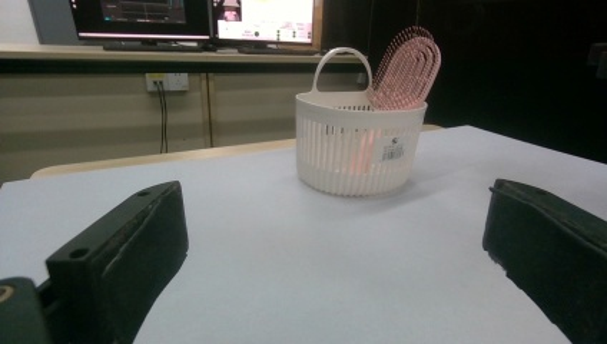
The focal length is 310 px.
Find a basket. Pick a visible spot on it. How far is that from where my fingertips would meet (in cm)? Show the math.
Where the fingertips would meet: pixel (330, 192), depth ≈ 11.4 cm
Basket: pixel (357, 141), depth ≈ 32.1 cm
Ahead = object depth - fingertip depth = 32.1 - 11.4 = 20.7 cm
Right of the fingertips ≈ 4.5 cm
Down from the fingertips ≈ -3.9 cm
Distance = √(ahead² + right² + down²) = √(20.7² + 4.5² + (-3.9)²) = 21.5 cm
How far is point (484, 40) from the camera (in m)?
1.02
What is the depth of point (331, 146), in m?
0.33
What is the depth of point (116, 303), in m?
0.06
